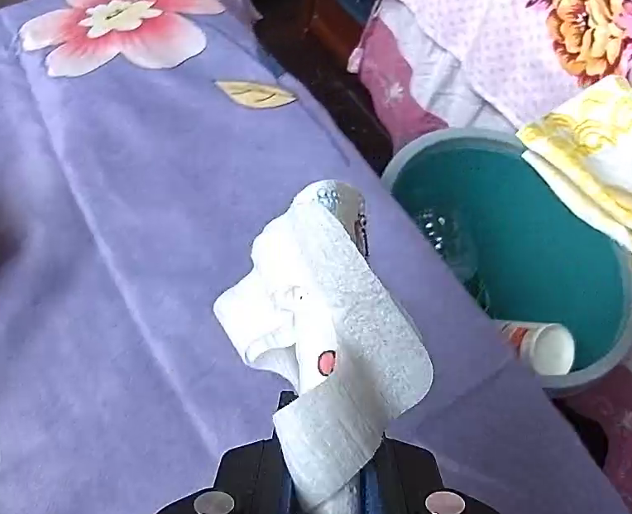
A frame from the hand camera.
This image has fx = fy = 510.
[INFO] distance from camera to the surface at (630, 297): 354 mm
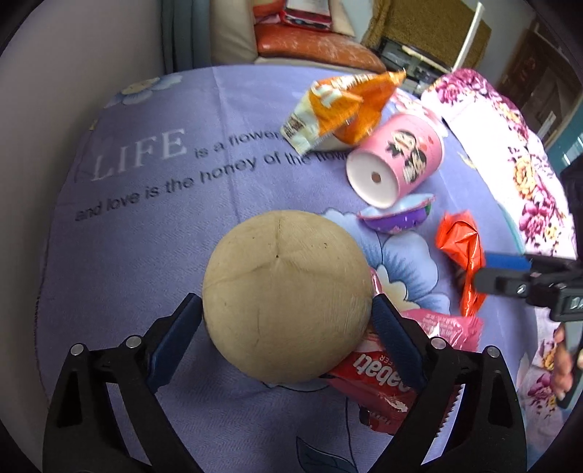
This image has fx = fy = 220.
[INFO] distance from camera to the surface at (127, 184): 157 mm
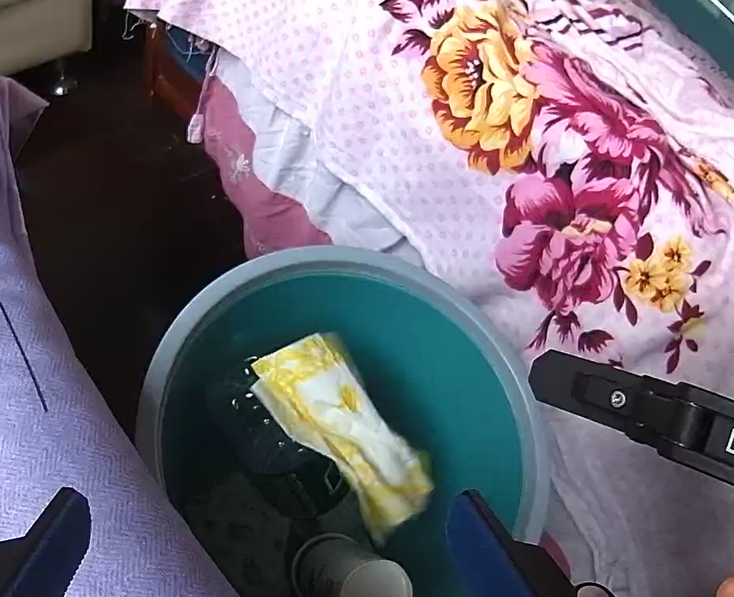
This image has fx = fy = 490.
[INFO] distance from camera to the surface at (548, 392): 166 mm
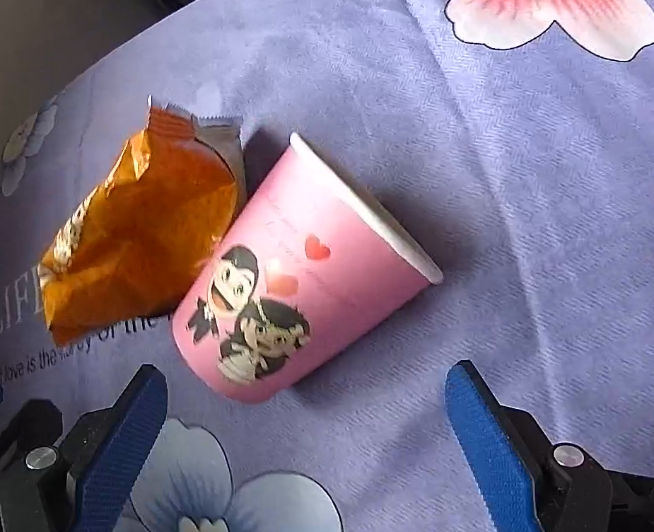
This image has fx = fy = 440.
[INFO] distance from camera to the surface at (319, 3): 233 mm
